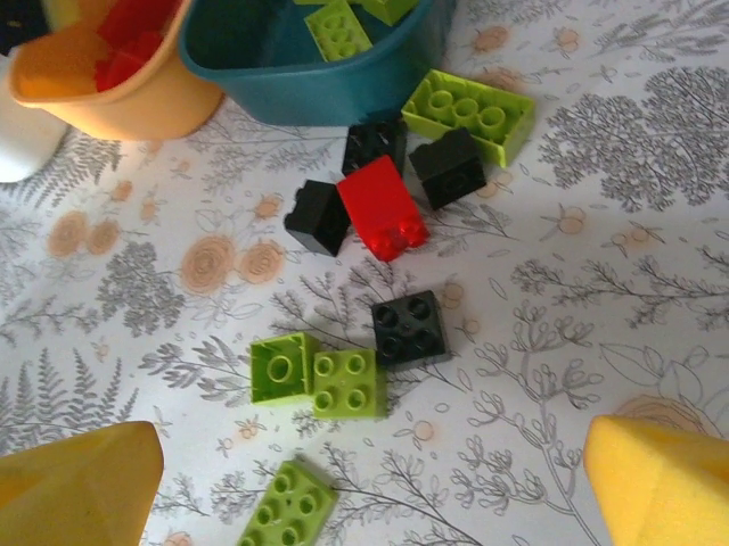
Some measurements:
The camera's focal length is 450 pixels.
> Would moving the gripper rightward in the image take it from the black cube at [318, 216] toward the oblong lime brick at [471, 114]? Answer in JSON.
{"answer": "yes"}
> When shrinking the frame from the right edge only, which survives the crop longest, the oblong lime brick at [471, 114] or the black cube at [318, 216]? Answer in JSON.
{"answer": "the black cube"}
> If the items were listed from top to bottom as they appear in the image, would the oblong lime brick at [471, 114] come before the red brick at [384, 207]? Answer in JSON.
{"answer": "yes"}
